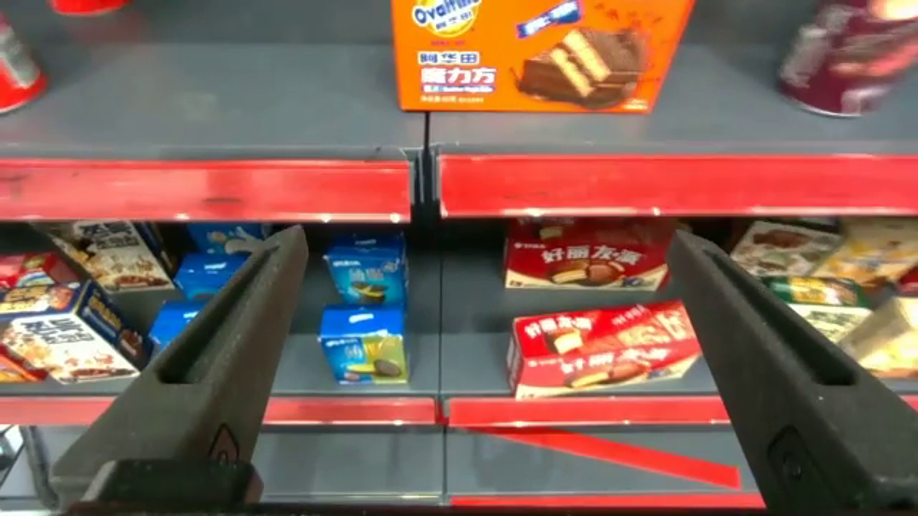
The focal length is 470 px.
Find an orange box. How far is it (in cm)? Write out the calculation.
Pixel: (538, 53)
Endpoints: (395, 56), (673, 56)
Apparent size = 673 - 395 = 278 px
True size ≈ 17.4 cm
Depth = focal length · true size / apparent size = 470 · 17.4 / 278 = 29.4 cm
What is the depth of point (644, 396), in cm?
62.0
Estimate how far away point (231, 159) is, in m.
0.305
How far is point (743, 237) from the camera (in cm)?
61.5
